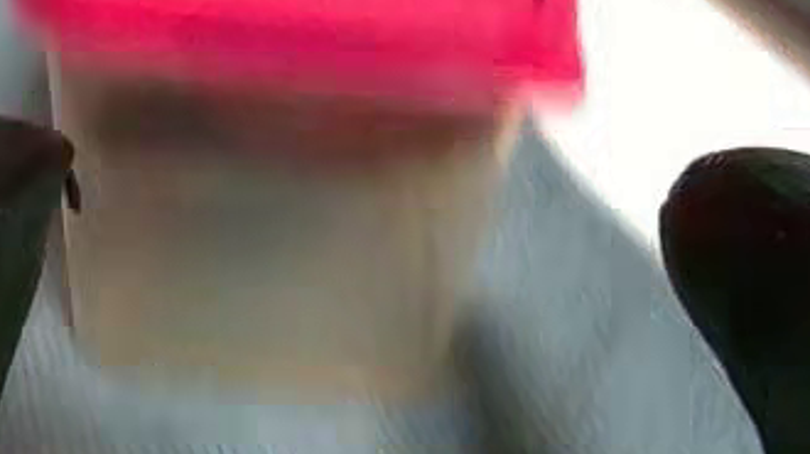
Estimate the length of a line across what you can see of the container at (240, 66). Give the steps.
Real size ≈ 5.7 cm
Edge pixels: (55, 72), (577, 57)
Size in pixels = √((577 - 55)² + (72 - 57)²) = 522 px
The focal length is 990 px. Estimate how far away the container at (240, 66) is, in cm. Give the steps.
Depth = focal length × real size / size in pixels = 990 × 5.7 / 522 = 10.8 cm
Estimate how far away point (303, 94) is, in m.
0.11
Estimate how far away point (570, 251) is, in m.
0.17
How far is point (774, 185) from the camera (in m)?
0.09
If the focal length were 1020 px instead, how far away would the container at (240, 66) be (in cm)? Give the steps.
Depth = focal length × real size / size in pixels = 1020 × 5.7 / 522 = 11.1 cm
